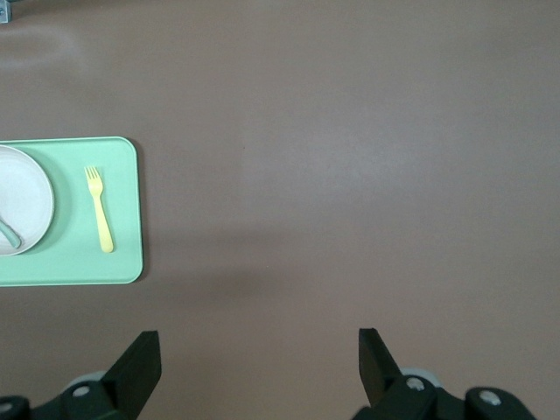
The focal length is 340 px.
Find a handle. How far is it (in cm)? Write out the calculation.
Location: (106, 241)
Edge pixels: (97, 196), (108, 252)
Span in the image = √((108 − 97)² + (252 − 196)²) = 57 px
True span ≈ 10.3 cm
Depth = focal length × true span / span in the image = 340 × 10.3 / 57 = 61.4 cm
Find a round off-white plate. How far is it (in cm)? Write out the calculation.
Location: (26, 190)
Edge pixels: (27, 155), (27, 250)
Span in the image = 250 − 155 = 95 px
True span ≈ 17.2 cm
Depth = focal length × true span / span in the image = 340 × 17.2 / 95 = 61.6 cm
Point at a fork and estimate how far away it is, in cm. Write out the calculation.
Location: (94, 179)
Edge pixels: (91, 166), (109, 252)
Span in the image = √((109 − 91)² + (252 − 166)²) = 88 px
True span ≈ 15.9 cm
Depth = focal length × true span / span in the image = 340 × 15.9 / 88 = 61.4 cm
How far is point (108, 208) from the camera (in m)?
0.612
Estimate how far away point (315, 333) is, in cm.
61.7
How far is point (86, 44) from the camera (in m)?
0.599
